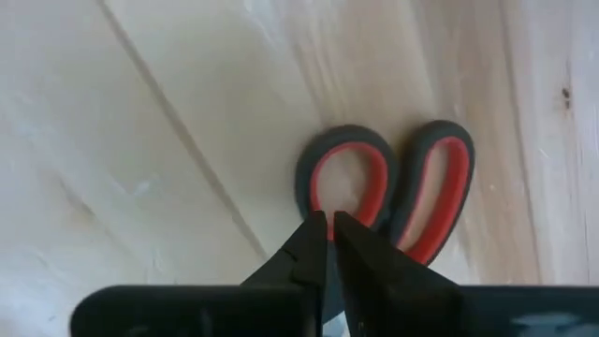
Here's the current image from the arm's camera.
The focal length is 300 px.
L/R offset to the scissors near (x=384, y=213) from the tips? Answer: Seen from the wrist camera, the scissors near (x=384, y=213) is offset from the fingertips by 22 millimetres to the right.
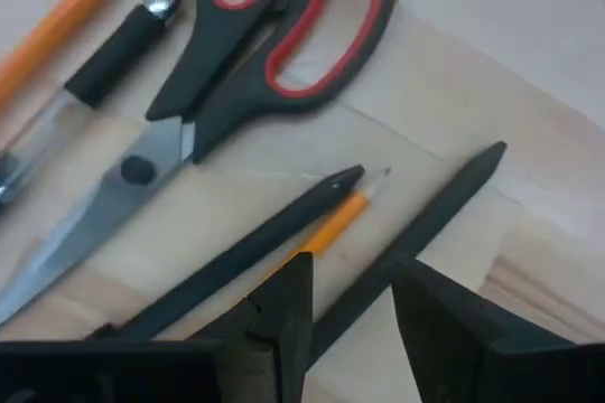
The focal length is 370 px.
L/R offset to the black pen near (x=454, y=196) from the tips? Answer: Seen from the wrist camera, the black pen near (x=454, y=196) is offset from the fingertips by 38 millimetres to the right.
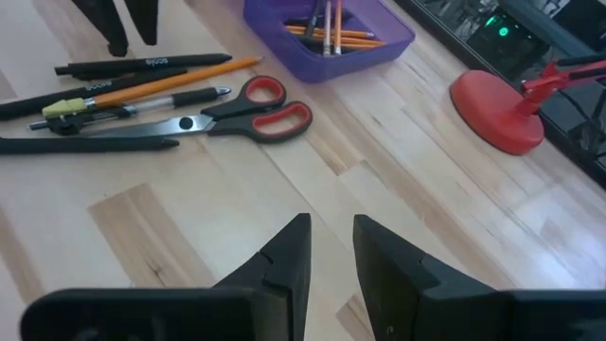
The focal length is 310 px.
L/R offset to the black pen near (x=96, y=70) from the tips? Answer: Seen from the wrist camera, the black pen near (x=96, y=70) is offset from the fingertips by 177 millimetres to the left.
